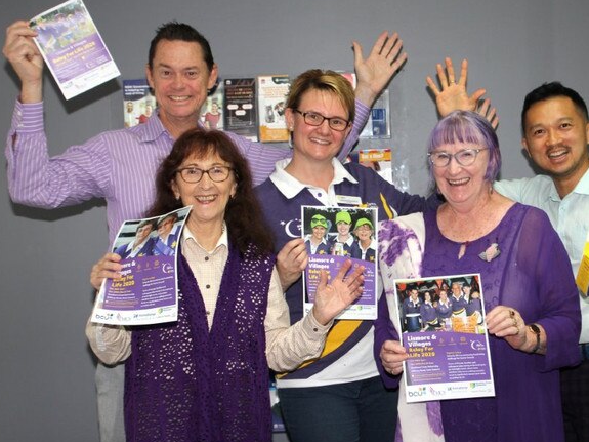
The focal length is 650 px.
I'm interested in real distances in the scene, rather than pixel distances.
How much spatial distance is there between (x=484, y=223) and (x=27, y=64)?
1.97 metres

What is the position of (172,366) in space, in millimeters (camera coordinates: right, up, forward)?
(-431, -514, 2315)

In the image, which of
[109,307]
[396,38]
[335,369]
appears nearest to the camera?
[109,307]

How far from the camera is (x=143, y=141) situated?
3.07 metres

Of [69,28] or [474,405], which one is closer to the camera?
[474,405]

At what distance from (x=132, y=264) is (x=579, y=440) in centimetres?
206

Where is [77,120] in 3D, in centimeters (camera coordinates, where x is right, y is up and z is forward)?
(-132, 61, 399)

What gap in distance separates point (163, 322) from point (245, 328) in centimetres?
31

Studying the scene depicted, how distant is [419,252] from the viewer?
8.15 feet

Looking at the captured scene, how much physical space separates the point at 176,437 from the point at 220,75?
2.28 metres

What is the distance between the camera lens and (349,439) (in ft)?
8.51

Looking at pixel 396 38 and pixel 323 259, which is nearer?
pixel 323 259

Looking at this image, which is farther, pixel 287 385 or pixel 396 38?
pixel 396 38

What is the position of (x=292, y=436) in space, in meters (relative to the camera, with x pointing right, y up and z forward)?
(-0.01, -0.87, 2.64)

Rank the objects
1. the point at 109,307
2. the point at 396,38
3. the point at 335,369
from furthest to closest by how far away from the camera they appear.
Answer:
the point at 396,38, the point at 335,369, the point at 109,307

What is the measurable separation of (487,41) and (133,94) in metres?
2.14

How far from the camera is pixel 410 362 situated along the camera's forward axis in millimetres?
2302

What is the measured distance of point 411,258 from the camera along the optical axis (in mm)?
2480

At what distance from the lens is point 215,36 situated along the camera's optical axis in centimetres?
389

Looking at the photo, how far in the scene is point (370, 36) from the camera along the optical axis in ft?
12.6

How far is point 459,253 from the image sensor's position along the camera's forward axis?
2.40 metres

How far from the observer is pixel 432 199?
2.94 m

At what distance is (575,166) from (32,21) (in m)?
2.47
